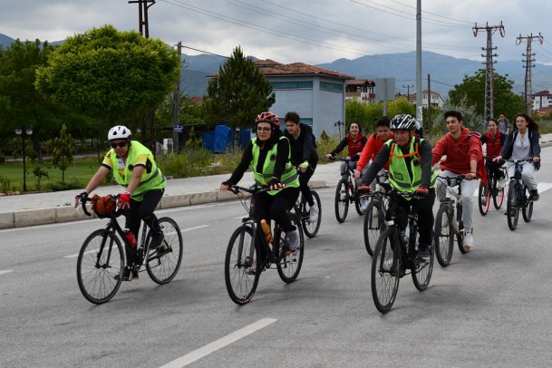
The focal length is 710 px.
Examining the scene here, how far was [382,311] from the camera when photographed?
601cm

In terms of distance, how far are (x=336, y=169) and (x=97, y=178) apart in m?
20.2

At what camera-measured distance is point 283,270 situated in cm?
727

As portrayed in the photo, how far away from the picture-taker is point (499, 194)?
1401 cm

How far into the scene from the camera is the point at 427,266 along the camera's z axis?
6.96 metres

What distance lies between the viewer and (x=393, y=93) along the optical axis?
20.9 meters

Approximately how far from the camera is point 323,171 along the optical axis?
25.1m

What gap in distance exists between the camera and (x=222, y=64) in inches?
2136

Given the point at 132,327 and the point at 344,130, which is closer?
the point at 132,327

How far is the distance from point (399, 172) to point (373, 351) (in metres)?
2.23

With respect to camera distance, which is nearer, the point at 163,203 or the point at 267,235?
the point at 267,235

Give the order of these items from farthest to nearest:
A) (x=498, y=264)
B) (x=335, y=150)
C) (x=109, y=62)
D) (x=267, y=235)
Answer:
(x=109, y=62)
(x=335, y=150)
(x=498, y=264)
(x=267, y=235)

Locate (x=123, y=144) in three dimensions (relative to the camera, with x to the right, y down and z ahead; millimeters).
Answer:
(-1432, -371, 6702)

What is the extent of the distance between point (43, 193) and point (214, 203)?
414cm

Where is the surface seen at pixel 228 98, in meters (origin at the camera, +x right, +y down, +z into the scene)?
(-3.51, -6.39, 53.08)

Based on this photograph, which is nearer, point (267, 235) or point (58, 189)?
point (267, 235)

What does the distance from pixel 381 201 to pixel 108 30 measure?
21.0m

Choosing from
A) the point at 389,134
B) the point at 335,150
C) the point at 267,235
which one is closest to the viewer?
the point at 267,235

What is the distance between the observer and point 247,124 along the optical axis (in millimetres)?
52648

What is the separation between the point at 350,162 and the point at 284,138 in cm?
535

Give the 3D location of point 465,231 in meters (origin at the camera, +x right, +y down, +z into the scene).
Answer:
(2.41, 0.61, 9.08)

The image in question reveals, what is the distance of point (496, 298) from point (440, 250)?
1.45 metres

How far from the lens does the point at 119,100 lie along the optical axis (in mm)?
24579
